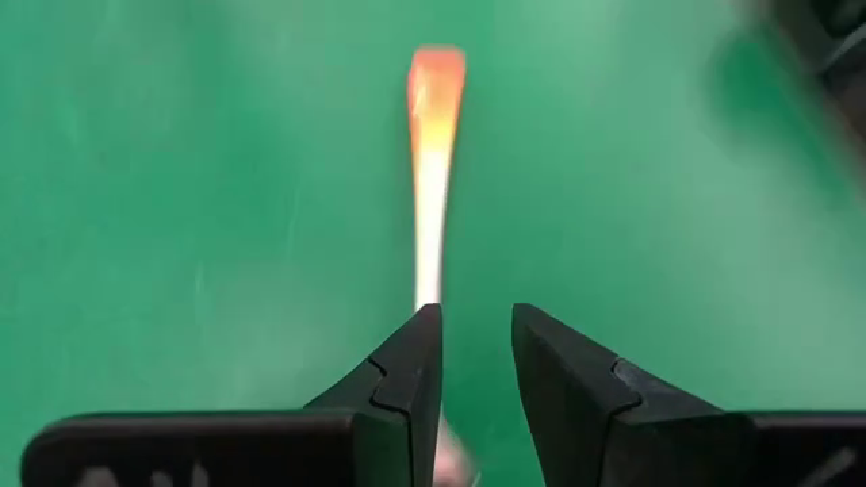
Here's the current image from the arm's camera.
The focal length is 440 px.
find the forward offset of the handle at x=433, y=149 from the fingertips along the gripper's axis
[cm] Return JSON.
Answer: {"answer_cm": 6.2}
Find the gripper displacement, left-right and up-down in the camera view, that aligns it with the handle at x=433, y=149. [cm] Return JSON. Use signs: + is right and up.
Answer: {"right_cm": -1.2, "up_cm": 3.5}
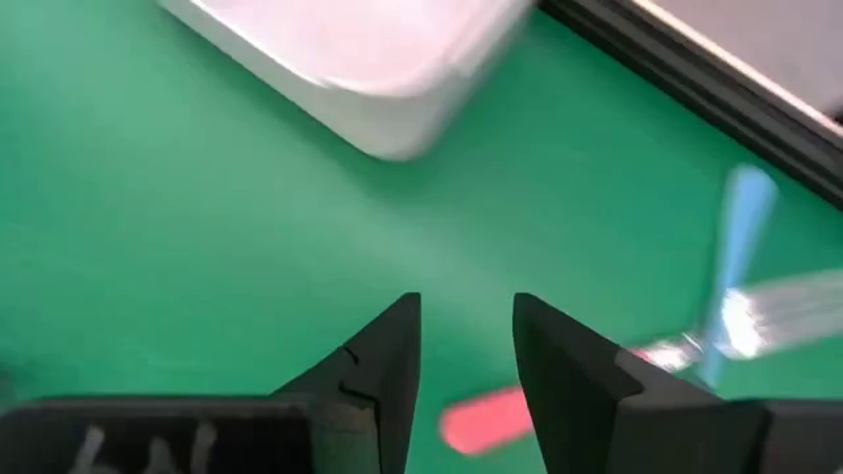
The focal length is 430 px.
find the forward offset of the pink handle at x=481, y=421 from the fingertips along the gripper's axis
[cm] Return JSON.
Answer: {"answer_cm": 5.3}
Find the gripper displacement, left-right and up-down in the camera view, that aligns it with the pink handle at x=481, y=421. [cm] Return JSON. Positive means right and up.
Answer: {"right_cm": 1.3, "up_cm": -8.6}
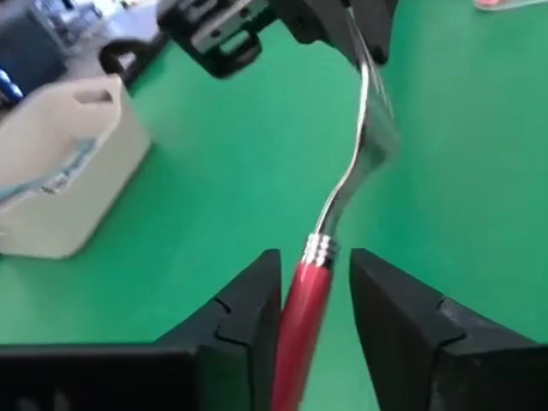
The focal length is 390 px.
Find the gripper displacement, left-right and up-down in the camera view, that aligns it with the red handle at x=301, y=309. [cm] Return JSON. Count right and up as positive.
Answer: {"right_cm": -0.5, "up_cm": -0.5}
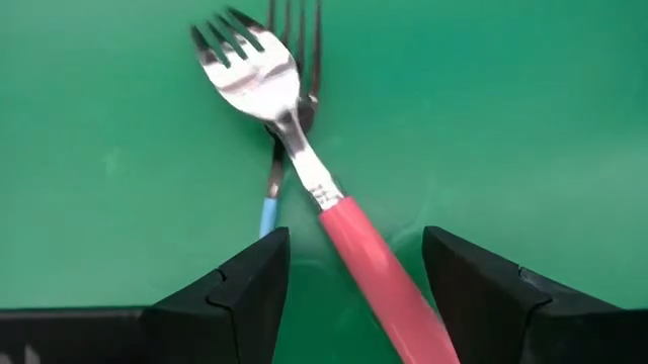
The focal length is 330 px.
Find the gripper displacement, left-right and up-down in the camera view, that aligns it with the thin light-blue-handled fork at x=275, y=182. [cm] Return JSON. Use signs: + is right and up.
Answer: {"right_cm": -2.8, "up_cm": 1.7}
